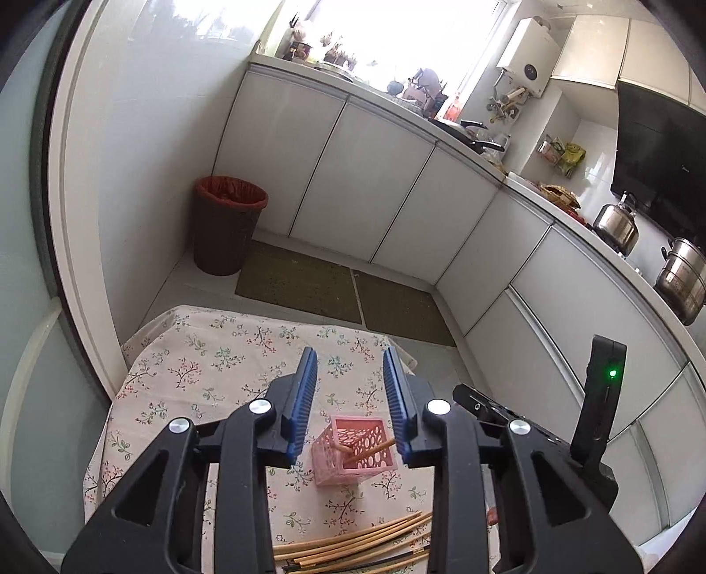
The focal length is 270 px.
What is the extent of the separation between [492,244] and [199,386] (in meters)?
1.207

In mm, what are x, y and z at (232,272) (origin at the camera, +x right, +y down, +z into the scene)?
(-455, -63, 954)

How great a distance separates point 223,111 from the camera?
72.7 cm

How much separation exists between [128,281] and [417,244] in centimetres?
117.4

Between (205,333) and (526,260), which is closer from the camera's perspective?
(205,333)

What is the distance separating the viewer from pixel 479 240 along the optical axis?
1192 mm

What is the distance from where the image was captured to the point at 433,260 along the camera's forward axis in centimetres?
134.2

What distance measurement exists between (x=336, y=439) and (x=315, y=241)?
1.007 meters

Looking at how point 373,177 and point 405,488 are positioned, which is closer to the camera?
point 405,488

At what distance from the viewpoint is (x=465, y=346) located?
1.167 meters

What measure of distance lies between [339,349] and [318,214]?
0.743m

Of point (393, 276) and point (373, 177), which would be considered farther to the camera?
point (393, 276)

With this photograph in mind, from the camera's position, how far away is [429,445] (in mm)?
70

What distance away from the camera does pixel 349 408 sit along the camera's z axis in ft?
1.435

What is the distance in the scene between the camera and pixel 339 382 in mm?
467

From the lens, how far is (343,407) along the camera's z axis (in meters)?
0.433

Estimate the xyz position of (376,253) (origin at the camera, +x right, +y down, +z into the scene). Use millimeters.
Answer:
(111, -170, 1281)
